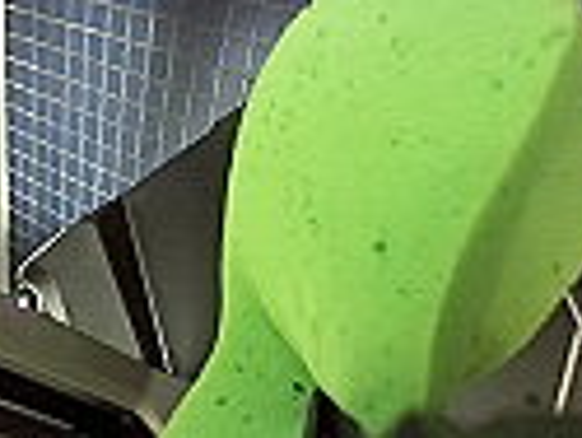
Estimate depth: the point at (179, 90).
Close to 71.0 centimetres.
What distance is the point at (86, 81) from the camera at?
That's 80.7 centimetres.
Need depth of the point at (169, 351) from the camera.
Estimated at 48.2 centimetres.
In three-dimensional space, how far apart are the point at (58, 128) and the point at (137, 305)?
Roughly 59.1 centimetres in a straight line.
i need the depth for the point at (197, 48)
Its depth is about 67.2 centimetres.
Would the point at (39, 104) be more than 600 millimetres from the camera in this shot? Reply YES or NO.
YES
